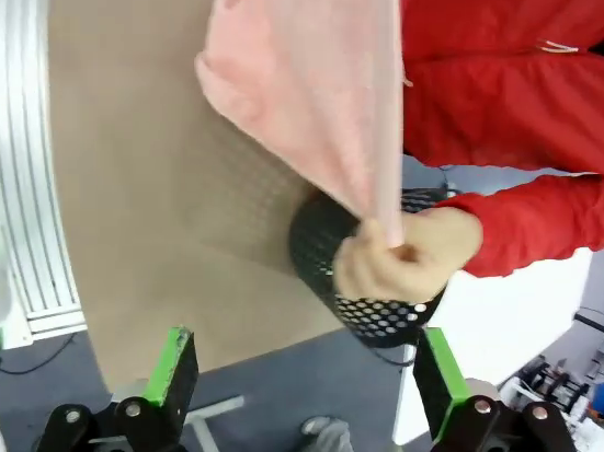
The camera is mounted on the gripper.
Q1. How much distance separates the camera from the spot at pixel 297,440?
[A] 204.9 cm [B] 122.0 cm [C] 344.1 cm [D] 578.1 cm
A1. A

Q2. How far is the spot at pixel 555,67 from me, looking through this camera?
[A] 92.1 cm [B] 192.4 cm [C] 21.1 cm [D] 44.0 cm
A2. D

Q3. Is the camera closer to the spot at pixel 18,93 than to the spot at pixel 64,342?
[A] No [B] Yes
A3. B

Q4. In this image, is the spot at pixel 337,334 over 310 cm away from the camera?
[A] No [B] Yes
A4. A

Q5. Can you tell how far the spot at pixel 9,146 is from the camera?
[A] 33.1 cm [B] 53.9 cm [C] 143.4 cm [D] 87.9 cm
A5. B

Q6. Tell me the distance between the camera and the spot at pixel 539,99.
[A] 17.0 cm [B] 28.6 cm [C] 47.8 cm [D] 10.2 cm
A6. C

